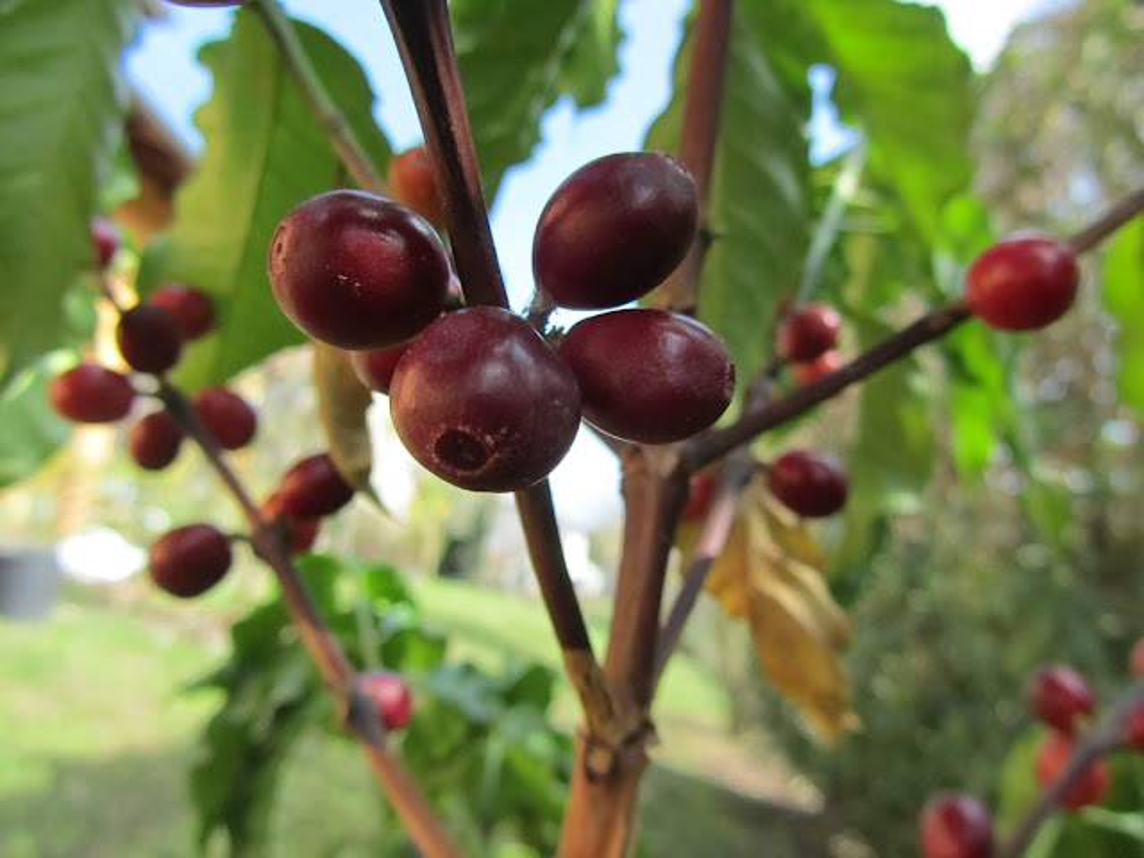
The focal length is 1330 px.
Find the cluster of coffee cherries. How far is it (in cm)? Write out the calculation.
Pixel: (490, 351)
Endpoints: (272, 286), (726, 351)
Size in the image = sqrt((726 - 272)^2 + (351 - 286)^2) = 459 px
Actual size: about 3.6 cm
Depth = focal length * actual size / size in the image = 1330 * 3.6 / 459 = 10.4 cm
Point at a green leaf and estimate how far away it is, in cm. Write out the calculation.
Pixel: (254, 190)
Endpoints: (197, 386), (301, 25)
Size in the image = sqrt((301 - 197)^2 + (386 - 25)^2) = 376 px
Actual size: about 5.8 cm
Depth = focal length * actual size / size in the image = 1330 * 5.8 / 376 = 20.5 cm
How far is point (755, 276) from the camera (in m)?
0.220
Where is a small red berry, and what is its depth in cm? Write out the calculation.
Pixel: (1023, 283)
Endpoints: (966, 299), (1078, 269)
Size in the image = sqrt((1078 - 966)^2 + (299 - 269)^2) = 116 px
Actual size: about 1.4 cm
Depth = focal length * actual size / size in the image = 1330 * 1.4 / 116 = 16.1 cm
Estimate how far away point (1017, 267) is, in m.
0.158
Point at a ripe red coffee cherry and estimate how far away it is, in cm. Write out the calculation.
Pixel: (485, 401)
Endpoints: (410, 344), (562, 458)
Size in the image = sqrt((562 - 410)^2 + (458 - 344)^2) = 190 px
Actual size: about 1.4 cm
Depth = focal length * actual size / size in the image = 1330 * 1.4 / 190 = 9.8 cm
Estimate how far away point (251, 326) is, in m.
0.208
